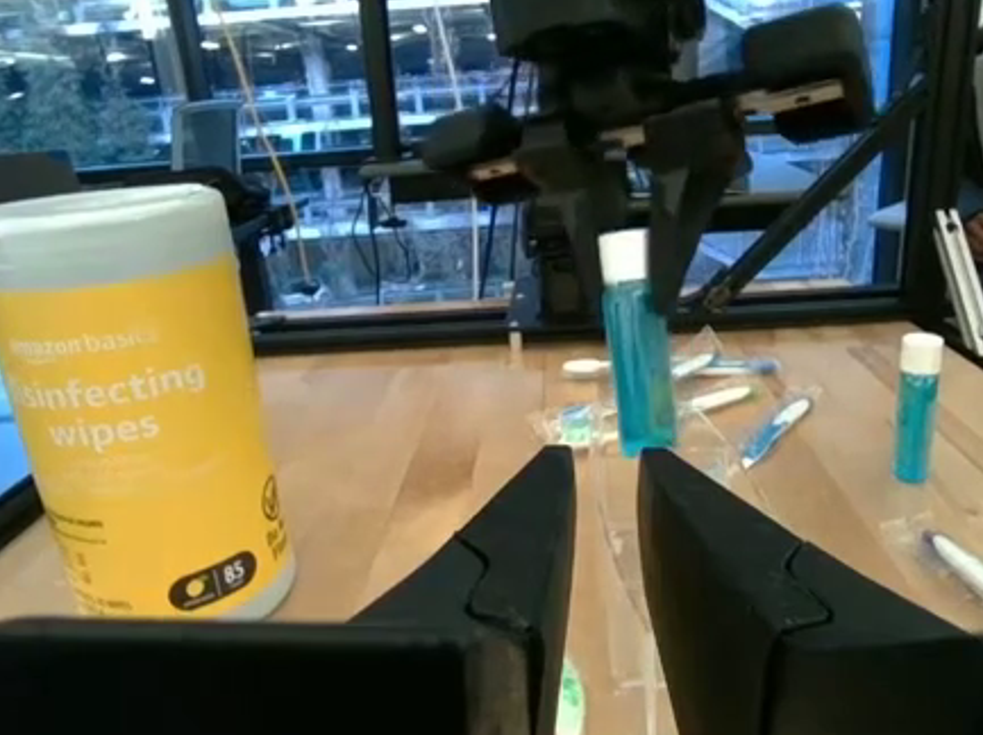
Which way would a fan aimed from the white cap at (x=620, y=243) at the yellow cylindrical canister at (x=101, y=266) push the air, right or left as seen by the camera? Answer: left
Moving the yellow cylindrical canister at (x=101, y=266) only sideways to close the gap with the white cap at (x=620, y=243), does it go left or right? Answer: right
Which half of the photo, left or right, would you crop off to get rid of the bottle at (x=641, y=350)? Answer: right
